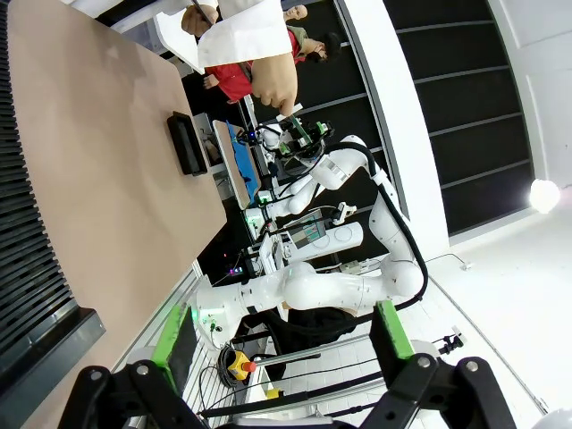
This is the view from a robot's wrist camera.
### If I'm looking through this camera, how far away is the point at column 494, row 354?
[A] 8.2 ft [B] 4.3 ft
A

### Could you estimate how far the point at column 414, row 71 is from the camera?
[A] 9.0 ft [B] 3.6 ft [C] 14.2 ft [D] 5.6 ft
C

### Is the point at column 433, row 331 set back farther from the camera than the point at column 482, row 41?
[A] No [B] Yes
A

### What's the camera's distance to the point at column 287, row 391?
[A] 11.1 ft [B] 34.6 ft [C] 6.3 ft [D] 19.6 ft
A

